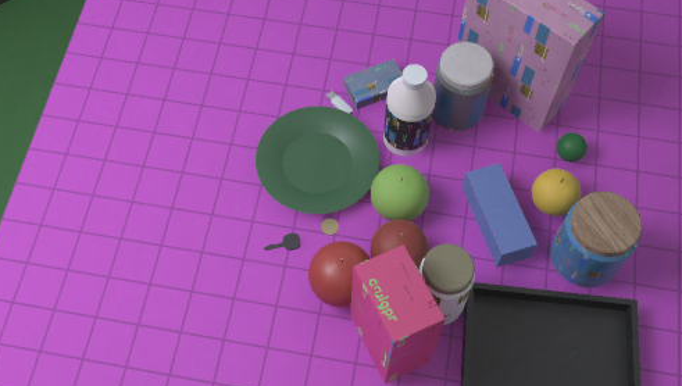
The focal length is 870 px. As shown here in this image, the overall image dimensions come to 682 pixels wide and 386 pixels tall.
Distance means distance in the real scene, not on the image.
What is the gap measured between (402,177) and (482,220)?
12.3cm

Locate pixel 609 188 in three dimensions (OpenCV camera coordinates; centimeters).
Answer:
(35.8, -0.6, 117.7)

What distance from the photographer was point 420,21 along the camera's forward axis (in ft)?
4.274

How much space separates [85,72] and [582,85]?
0.713 metres

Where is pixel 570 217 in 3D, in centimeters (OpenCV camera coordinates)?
(27.4, 2.9, 105.3)

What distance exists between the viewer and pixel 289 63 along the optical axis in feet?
4.154

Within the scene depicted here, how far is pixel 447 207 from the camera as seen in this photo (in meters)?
1.161

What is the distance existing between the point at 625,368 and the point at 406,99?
1.382 ft

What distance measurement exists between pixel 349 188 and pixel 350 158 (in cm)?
4.9

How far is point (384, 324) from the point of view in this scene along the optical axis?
3.007ft

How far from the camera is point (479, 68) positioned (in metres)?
1.125

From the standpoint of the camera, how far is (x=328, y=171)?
1.180m

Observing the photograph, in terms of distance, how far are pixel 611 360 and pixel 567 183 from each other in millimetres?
224

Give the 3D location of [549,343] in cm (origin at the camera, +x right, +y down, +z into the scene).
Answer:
(25.5, 18.4, 107.4)

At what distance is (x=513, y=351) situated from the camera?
3.504ft

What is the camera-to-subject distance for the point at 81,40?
1.281m

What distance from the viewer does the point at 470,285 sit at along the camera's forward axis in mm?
1004

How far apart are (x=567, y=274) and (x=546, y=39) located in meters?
0.290
